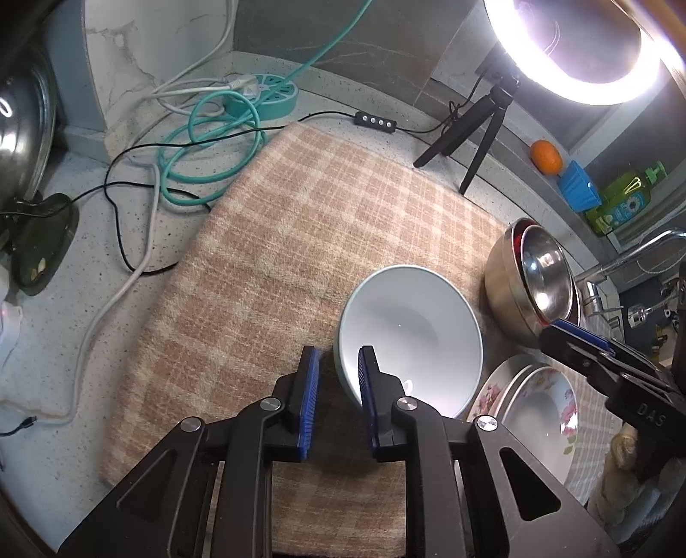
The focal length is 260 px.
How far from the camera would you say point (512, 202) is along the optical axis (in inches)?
16.94

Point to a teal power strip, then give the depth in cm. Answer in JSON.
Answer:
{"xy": [265, 94], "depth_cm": 30.1}

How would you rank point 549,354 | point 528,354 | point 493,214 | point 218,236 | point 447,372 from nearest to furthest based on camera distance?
1. point 549,354
2. point 447,372
3. point 218,236
4. point 528,354
5. point 493,214

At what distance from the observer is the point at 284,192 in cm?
23.7

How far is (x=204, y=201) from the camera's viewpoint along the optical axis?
231mm

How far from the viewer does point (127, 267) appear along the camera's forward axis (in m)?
0.196

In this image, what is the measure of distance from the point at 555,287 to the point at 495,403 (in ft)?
0.584

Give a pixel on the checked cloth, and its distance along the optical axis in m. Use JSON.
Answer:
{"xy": [278, 258], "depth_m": 0.211}

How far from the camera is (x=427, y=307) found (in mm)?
185

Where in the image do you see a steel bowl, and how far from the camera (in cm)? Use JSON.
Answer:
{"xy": [544, 275], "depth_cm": 25.2}

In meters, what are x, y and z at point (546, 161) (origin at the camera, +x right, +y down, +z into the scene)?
(0.391, -0.232, 0.337)

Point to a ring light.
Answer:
(574, 43)

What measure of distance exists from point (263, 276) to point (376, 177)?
0.174 metres

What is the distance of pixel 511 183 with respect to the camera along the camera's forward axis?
1.305 feet

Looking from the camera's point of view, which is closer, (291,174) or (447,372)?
(447,372)

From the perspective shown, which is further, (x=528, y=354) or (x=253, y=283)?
(x=528, y=354)

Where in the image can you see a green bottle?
(626, 198)

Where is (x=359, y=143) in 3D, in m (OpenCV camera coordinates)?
(0.031, -0.209, 0.347)

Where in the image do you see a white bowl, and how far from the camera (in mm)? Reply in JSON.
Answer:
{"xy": [411, 335], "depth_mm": 180}

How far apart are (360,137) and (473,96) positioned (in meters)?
0.285

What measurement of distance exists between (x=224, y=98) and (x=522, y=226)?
41.9 centimetres

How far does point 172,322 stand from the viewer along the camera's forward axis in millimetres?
169

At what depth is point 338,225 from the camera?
9.46 inches
